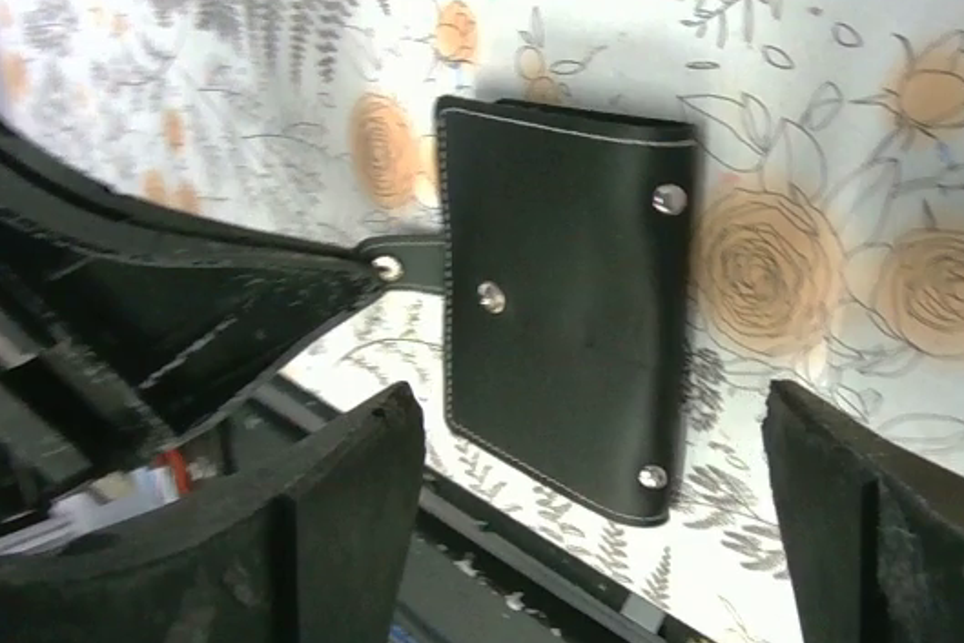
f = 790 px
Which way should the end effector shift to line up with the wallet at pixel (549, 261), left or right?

Left, I think.

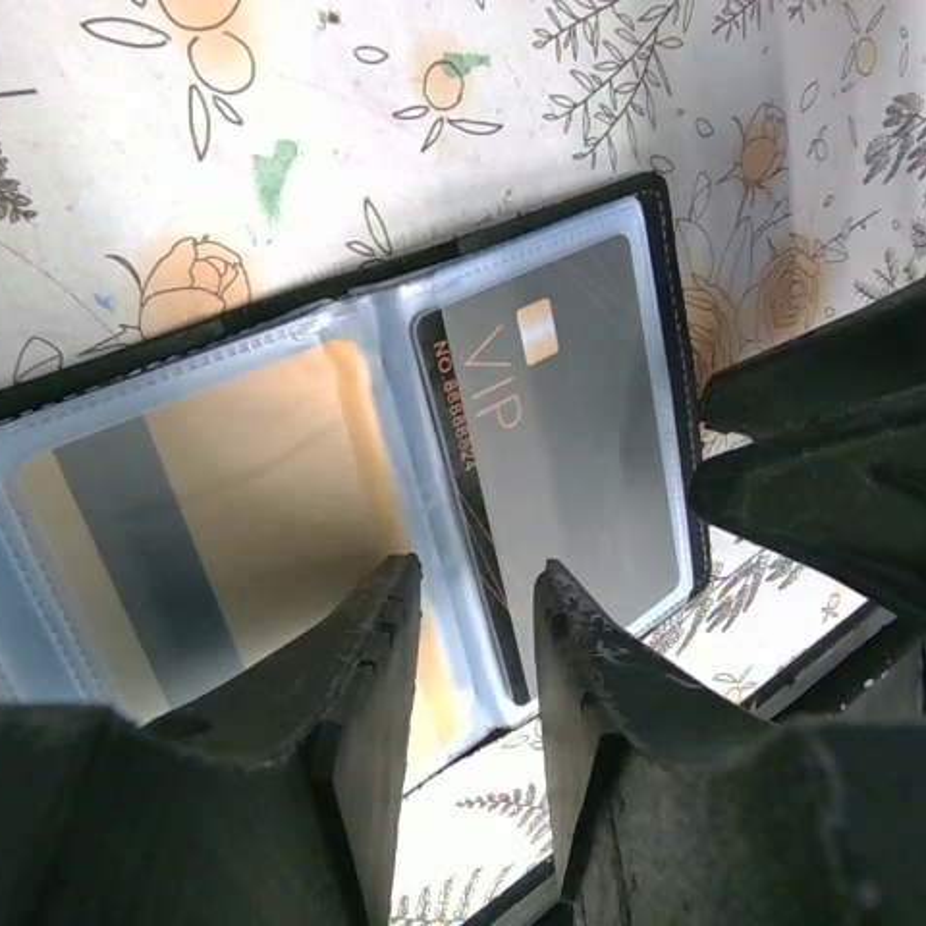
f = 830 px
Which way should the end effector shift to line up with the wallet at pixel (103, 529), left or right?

Left, I think.

